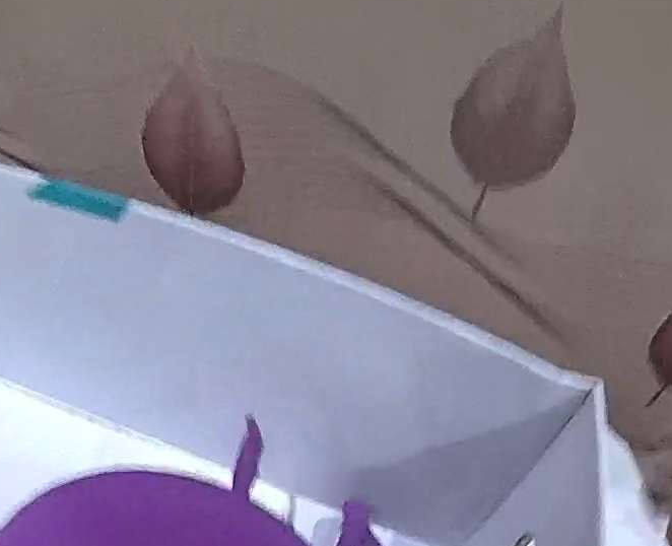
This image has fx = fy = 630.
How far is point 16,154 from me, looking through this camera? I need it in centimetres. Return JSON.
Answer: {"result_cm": 34.5}
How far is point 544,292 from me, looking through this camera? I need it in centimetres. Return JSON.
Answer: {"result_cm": 32.9}
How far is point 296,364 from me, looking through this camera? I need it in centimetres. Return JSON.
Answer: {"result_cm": 21.4}
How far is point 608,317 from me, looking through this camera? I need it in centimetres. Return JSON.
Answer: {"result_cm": 32.0}
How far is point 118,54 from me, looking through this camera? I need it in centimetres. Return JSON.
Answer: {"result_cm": 29.2}
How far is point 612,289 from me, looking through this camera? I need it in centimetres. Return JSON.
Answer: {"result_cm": 30.8}
